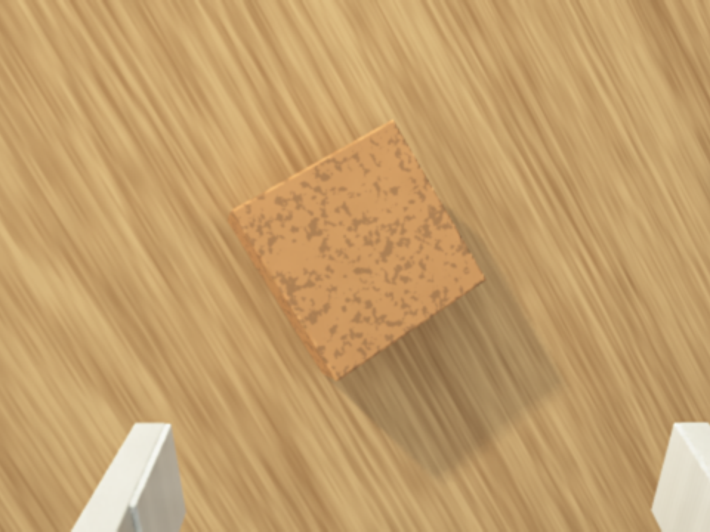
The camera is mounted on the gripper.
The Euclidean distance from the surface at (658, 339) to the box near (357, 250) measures 14.5 cm.
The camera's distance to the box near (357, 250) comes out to 20.8 cm.
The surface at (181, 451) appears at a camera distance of 21.7 cm.
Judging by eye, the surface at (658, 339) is 26.5 cm from the camera.
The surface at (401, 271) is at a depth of 21.1 cm.
